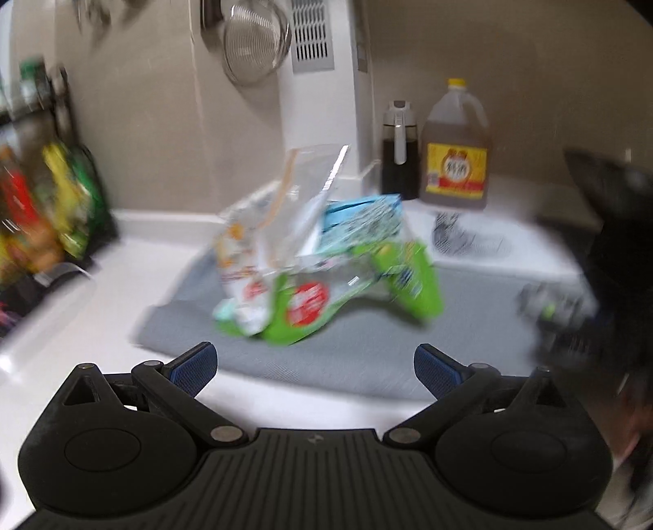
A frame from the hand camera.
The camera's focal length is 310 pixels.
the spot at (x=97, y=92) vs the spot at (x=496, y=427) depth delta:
13 inches
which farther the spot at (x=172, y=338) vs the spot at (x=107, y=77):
The spot at (x=107, y=77)
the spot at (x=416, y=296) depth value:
9 inches
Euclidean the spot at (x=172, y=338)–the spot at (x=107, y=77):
19 inches
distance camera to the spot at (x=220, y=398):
9 inches
